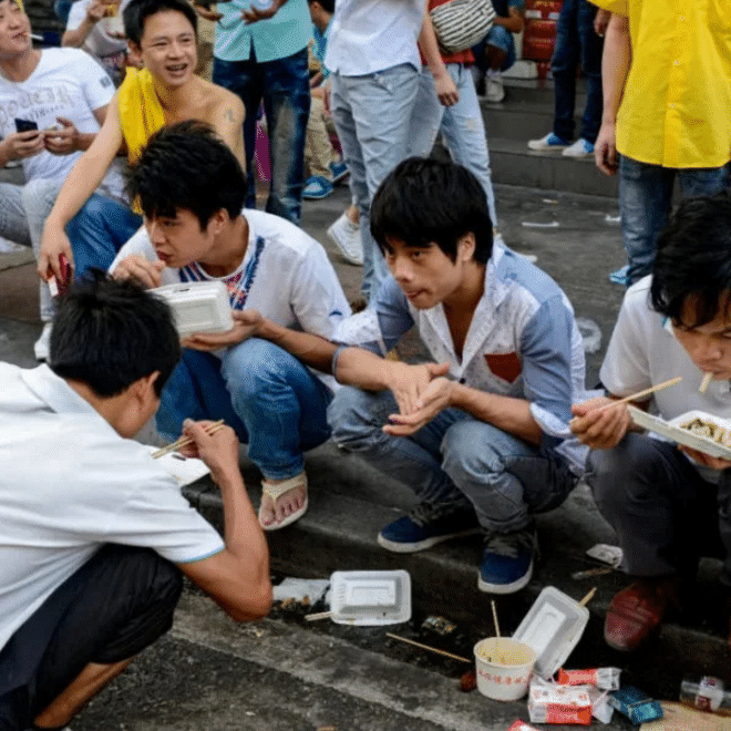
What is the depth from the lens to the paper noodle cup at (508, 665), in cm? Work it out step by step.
Edges: (504, 637), (504, 701)
Actual size across the view ≈ 15.3 cm
Apparent size = 701 − 637 = 64 px
Focal length ≈ 1180 px
Depth = focal length × actual size ÷ apparent size = 1180 × 15.3 ÷ 64 = 282.1 cm
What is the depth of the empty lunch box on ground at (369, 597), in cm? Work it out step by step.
Edges: (328, 597), (410, 597)
Actual size across the view ≈ 22.3 cm
Apparent size = 410 − 328 = 82 px
Depth = focal length × actual size ÷ apparent size = 1180 × 22.3 ÷ 82 = 320.9 cm
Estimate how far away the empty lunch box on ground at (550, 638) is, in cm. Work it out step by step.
Edges: (581, 604), (535, 673)
Actual size across the view ≈ 20.3 cm
Apparent size = √((581 − 535)² + (673 − 604)²) = 83 px
Depth = focal length × actual size ÷ apparent size = 1180 × 20.3 ÷ 83 = 288.6 cm
